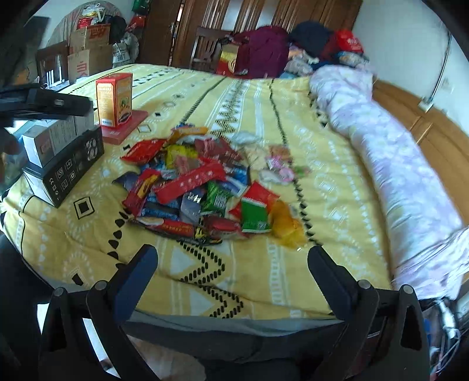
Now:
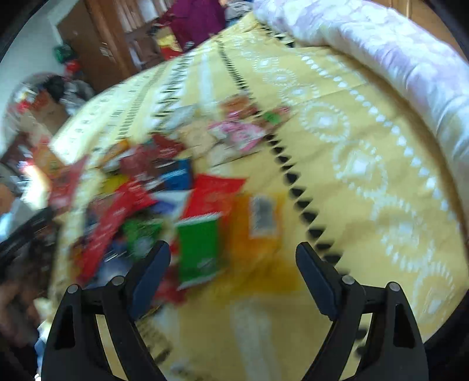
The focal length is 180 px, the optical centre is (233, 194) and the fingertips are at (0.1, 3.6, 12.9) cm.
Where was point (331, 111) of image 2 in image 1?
[332, 183]
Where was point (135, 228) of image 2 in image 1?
[215, 188]
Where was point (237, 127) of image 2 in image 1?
[281, 166]
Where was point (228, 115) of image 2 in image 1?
[276, 156]
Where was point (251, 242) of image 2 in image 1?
[292, 219]
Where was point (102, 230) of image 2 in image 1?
[188, 177]
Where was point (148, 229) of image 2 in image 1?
[224, 193]
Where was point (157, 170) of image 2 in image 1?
[230, 164]
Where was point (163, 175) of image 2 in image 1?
[233, 169]
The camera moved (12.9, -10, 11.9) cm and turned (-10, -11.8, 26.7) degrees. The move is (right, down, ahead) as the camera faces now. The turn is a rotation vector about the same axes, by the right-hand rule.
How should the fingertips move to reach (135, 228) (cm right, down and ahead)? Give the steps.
Match in image 1: (215, 188)
Lens distortion: too large to triangulate
Estimated depth ≈ 18.3 cm
Right of the camera ≈ -11.3 cm
Down from the camera ≈ 3.8 cm
Offset = (right, down, depth) - fingertips = (-11.3, 3.8, 18.3) - (0.1, 3.6, 12.9) = (-11.4, 0.2, 5.4) cm
Would the fingertips close on that exact spot? no
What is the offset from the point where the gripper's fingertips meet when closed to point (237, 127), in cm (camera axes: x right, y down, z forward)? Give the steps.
Match in image 1: (281, 166)
Lens distortion: small
With the camera's turn undone = (281, 166) rotated by (10, 11.8, -26.7) degrees = (298, 100)
Parallax in x = 298 - 237 = 61 px
Pixels from centre = 298 - 233 = 65 px
Depth = (focal length * move right - pixels from centre * move ahead) / parallax = (180 * 12.9 - 65 * 11.9) / 61 = (2322 - 773.5) / 61 = 1548.5 / 61 = 25.4 cm
Right of the camera ≈ 0.5 cm
Down from the camera ≈ -10.0 cm
Offset = (right, down, depth) - fingertips = (0.5, -10.0, 25.4) - (0.1, 3.6, 12.9) = (0.4, -13.6, 12.5) cm
Would the fingertips close on that exact spot? no
